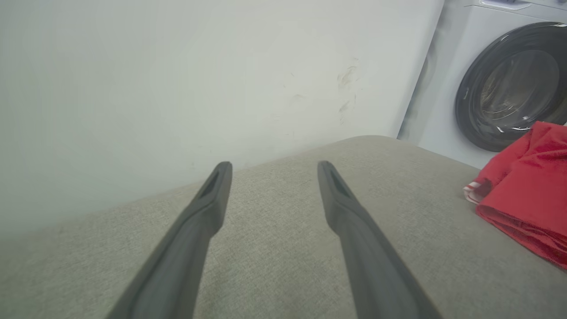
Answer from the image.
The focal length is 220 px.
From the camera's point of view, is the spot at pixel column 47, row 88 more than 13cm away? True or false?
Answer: true
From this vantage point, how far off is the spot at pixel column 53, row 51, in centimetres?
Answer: Around 25.6cm.
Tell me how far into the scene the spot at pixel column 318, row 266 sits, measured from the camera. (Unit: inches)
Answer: That's 7.2in.
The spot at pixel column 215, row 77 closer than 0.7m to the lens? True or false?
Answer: true
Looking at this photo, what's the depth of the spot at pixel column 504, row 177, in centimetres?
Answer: The depth is 28.0cm.
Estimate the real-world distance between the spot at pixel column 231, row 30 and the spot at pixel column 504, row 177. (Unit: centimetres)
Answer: I'd say 48.0cm.
